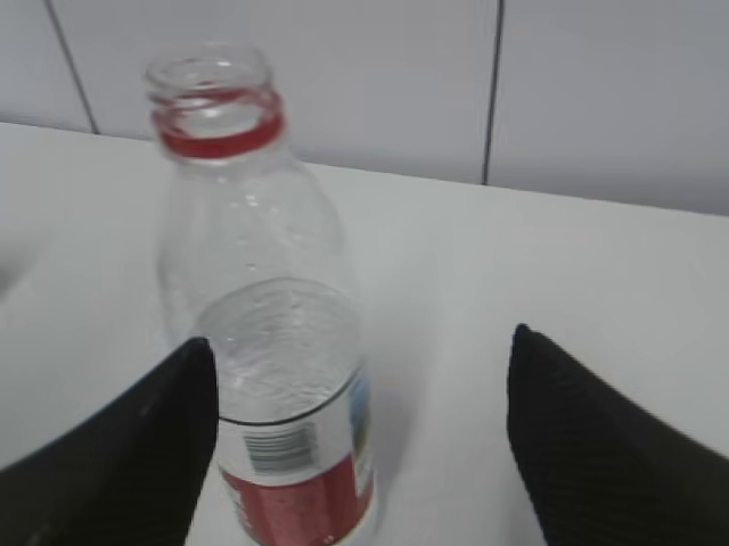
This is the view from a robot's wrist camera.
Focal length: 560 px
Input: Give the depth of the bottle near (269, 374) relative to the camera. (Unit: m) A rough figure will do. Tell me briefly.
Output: Seen from the camera, the bottle near (269, 374) lies at a depth of 0.16 m.
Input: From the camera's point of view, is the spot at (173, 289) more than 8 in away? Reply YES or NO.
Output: YES.
